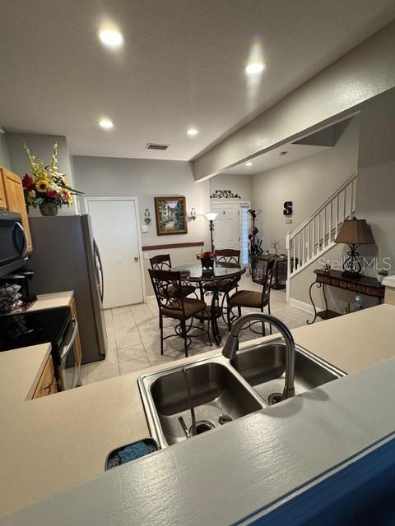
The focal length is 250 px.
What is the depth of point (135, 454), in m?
0.71
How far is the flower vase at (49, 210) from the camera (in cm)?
275.4
